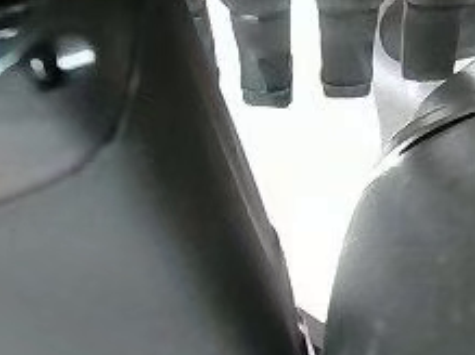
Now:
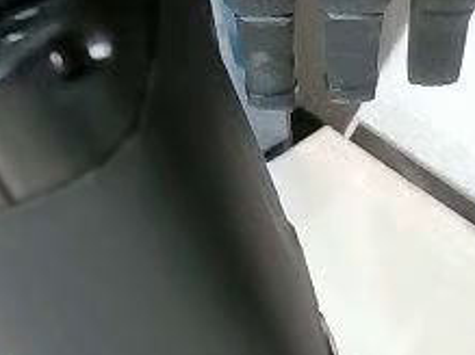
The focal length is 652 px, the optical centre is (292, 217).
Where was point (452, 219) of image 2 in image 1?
hidden
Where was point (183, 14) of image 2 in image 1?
on the gripper
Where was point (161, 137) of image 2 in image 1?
on the gripper
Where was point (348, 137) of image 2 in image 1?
hidden
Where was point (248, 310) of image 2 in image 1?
on the gripper
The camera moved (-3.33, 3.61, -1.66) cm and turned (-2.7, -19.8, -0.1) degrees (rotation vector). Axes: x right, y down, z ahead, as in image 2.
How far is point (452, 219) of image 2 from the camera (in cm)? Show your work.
Match in image 1: hidden, so can't triangulate
Estimated depth ≈ 79.4 cm
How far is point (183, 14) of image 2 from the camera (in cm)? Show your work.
Match in image 1: it moves with the camera, so can't triangulate
Estimated depth ≈ 5.8 cm
